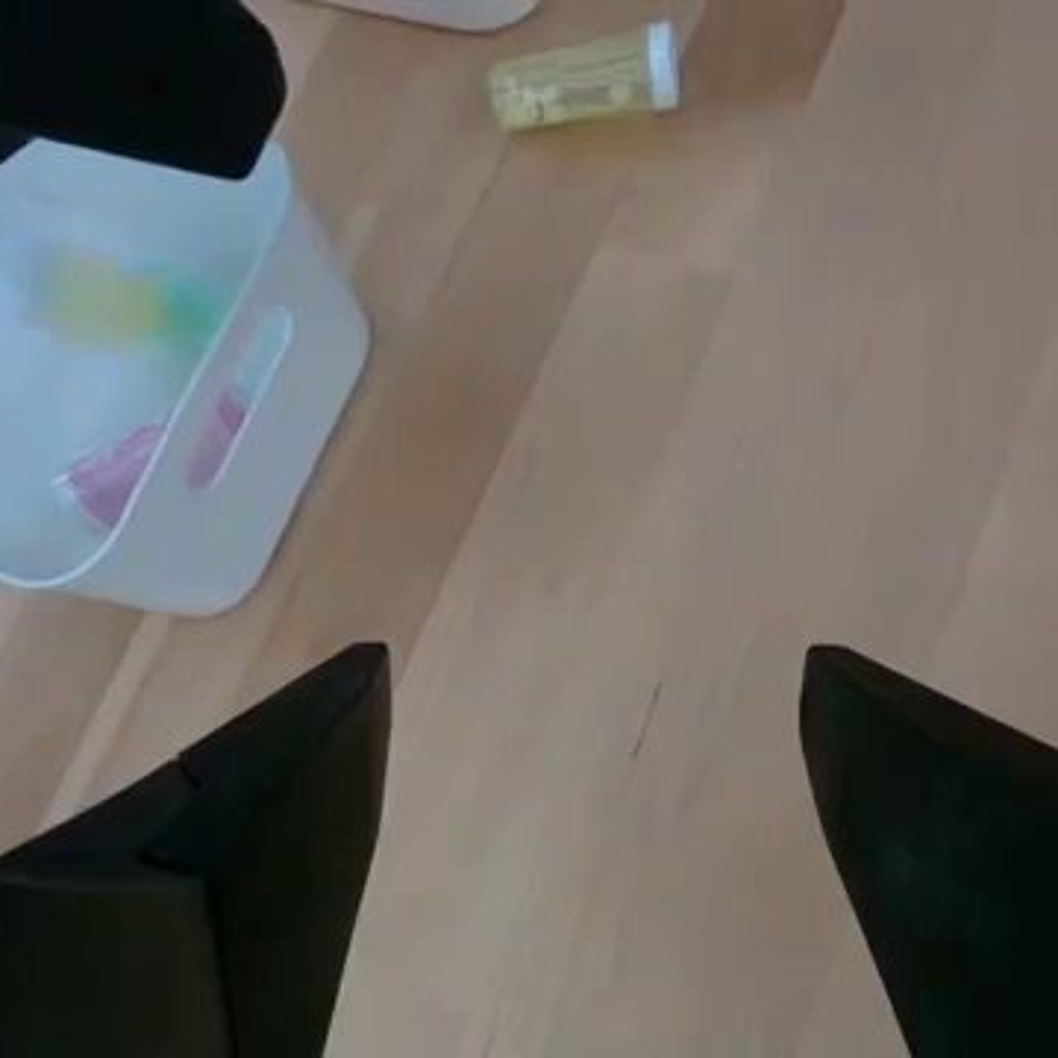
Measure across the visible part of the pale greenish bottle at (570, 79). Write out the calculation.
Actual size ≈ 6.6 cm
Opposite edges: (490, 91), (676, 64)
Apparent size = sqrt((676 - 490)^2 + (91 - 64)^2) = 188 px
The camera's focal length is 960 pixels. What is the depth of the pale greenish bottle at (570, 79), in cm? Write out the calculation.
Distance from the camera = focal length * actual size / apparent size = 960 * 6.6 / 188 = 33.7 cm
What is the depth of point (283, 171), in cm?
26.4
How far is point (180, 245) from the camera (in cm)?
34.8
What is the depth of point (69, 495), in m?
0.34
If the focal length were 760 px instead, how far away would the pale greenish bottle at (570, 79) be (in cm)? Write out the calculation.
Distance from the camera = focal length * actual size / apparent size = 760 * 6.6 / 188 = 26.7 cm
